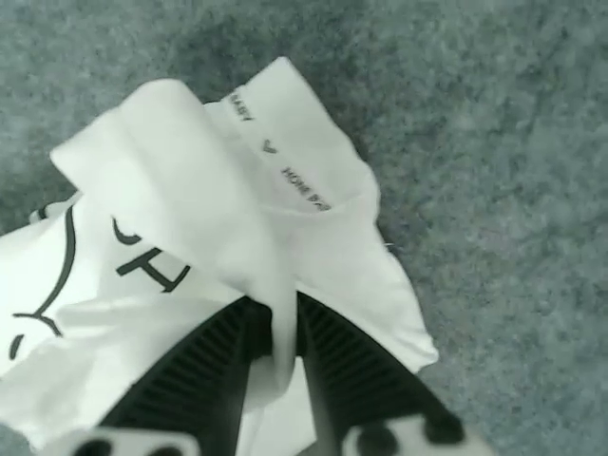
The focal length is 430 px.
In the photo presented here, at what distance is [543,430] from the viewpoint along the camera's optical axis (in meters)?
0.186

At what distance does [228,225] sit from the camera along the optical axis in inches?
5.30

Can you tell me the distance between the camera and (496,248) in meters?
0.179

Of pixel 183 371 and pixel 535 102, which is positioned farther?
pixel 535 102

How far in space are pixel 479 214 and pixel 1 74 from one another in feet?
0.677

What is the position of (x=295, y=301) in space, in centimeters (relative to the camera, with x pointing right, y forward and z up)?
(-0.2, 12.7, -2.1)

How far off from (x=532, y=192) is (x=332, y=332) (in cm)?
11.7

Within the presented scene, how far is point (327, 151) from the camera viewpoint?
0.527 ft

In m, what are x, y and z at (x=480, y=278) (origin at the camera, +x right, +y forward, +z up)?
(0.075, 0.180, -0.021)

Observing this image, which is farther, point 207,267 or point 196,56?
point 196,56

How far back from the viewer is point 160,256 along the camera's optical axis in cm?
15.0

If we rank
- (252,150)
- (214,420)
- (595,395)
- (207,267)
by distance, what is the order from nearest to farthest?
(214,420) → (207,267) → (252,150) → (595,395)

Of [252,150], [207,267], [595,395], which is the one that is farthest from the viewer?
[595,395]

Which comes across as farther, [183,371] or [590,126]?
[590,126]

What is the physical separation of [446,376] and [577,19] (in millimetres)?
155

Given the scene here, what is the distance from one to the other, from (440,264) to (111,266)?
5.05 inches

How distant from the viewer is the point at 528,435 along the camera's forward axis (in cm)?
18.7

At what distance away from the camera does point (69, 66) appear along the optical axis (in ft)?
0.579

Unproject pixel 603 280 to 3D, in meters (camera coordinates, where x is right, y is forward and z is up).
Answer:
(0.126, 0.179, -0.021)

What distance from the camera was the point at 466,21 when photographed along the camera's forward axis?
171mm

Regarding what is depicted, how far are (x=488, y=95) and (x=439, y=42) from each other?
0.029 m

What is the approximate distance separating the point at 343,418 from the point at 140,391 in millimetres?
41

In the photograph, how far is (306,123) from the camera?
16.0cm
